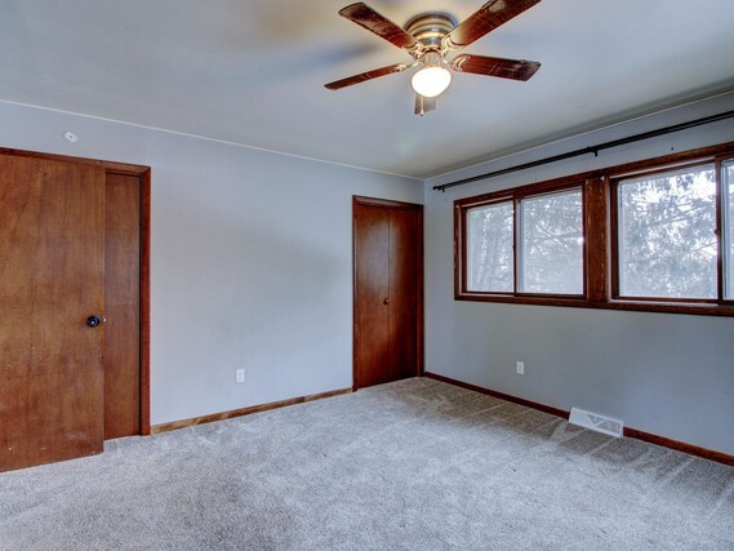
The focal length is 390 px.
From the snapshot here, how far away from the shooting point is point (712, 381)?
8.60ft

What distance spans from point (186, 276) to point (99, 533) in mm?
1829

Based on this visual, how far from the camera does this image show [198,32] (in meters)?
1.86

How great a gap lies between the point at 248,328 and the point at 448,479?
6.81 feet

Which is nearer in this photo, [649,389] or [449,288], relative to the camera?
[649,389]

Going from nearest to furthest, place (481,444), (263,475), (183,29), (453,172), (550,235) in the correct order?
(183,29), (263,475), (481,444), (550,235), (453,172)

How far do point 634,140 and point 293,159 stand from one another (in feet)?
9.30

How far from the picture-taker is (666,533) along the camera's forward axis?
1.90m

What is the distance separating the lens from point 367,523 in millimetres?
1964

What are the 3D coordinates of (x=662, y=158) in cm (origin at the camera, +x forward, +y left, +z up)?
(281, -211, 84)

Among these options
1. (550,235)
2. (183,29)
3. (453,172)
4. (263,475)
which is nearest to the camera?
(183,29)

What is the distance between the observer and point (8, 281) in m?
2.46

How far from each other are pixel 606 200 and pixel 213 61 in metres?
2.99

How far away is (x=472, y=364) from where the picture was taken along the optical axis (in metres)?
4.21

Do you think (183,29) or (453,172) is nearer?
(183,29)

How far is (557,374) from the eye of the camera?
3466 mm

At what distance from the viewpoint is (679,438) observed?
276 cm

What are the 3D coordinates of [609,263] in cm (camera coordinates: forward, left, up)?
(314, -194, 9)

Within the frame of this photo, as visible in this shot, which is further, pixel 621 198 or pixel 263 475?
pixel 621 198

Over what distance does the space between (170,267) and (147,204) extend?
1.71 ft

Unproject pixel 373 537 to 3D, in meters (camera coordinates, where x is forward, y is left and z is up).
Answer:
(1.86, -0.03, -1.25)

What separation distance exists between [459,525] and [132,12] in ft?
9.33

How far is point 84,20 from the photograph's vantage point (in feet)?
5.75
